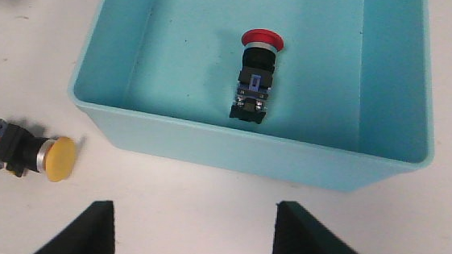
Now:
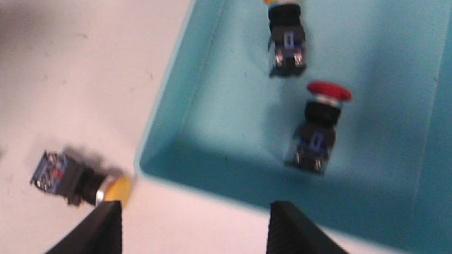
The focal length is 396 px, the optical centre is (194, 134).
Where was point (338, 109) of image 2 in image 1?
[272, 52]
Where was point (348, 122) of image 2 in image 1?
[286, 75]
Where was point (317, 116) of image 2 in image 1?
[252, 62]
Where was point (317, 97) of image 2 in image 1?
[251, 44]
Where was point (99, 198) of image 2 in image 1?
[40, 159]
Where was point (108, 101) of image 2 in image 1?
[50, 74]
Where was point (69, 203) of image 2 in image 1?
[10, 170]
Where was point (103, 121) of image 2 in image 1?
[46, 93]
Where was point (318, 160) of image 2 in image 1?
[259, 101]
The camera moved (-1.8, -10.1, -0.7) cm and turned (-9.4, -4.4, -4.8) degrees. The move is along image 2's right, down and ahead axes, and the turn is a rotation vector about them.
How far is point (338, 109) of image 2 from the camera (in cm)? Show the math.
Same point in image 1: (272, 52)
Lens distortion: small
Without the rotation = (272, 52) rotated by (9.4, 4.4, 4.8) degrees = (319, -12)
Parallax in y = -12 - 109 = -121 px
Pixels from centre = -12 - 134 = -146 px
Depth = (focal length * move down - pixels from centre * move ahead) / parallax = (396 * (-10.1) - (-146) * (-0.7)) / (-121) = (-3999.6 - 102.2) / (-121) = -4101.8 / (-121) = 33.9 cm
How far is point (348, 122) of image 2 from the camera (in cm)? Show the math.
Same point in image 1: (286, 75)
Lens distortion: small
Without the rotation = (286, 75) rotated by (9.4, 4.4, 4.8) degrees = (331, 14)
Parallax in y = 14 - 122 = -108 px
Pixels from centre = 14 - 134 = -120 px
Depth = (focal length * move down - pixels from centre * move ahead) / parallax = (396 * (-10.1) - (-120) * (-0.7)) / (-108) = (-3999.6 - 84) / (-108) = -4083.6 / (-108) = 37.8 cm
